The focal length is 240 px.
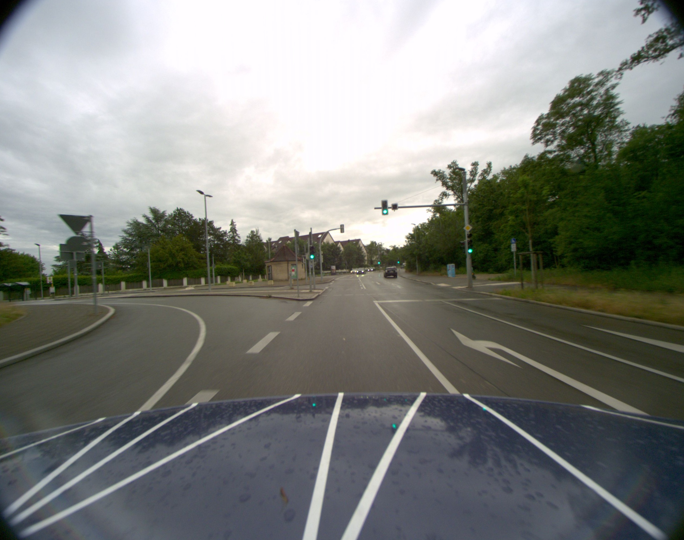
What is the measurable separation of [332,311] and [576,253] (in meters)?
15.7

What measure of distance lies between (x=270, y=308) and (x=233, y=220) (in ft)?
152

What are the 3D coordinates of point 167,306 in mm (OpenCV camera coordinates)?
(-8988, 1899, 12536)

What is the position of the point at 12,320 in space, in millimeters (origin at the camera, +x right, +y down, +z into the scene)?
(-11518, 1776, 8473)

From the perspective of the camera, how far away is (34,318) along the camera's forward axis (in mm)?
9340

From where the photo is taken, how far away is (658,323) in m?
5.93

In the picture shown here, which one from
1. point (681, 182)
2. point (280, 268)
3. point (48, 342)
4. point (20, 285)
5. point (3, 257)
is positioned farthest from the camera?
point (3, 257)

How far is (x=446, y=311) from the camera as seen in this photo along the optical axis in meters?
8.94

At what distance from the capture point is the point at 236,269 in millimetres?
47448

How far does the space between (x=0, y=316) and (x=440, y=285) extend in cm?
2317

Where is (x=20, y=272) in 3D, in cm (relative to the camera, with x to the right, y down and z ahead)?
(-5042, 47, 3810)

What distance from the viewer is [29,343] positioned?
19.0 feet

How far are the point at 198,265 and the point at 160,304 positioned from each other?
104ft

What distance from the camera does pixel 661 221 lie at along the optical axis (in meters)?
11.4

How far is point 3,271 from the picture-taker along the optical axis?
116 feet

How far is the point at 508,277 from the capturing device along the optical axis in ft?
60.8

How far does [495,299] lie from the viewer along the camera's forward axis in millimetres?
11810

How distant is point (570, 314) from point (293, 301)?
36.1 feet

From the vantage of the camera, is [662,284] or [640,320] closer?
[640,320]

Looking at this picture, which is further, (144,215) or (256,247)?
(256,247)

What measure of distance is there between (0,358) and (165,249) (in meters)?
44.6

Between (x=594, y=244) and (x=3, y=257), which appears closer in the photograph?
(x=594, y=244)

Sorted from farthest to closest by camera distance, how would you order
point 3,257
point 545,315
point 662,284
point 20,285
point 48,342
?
point 3,257
point 20,285
point 662,284
point 545,315
point 48,342
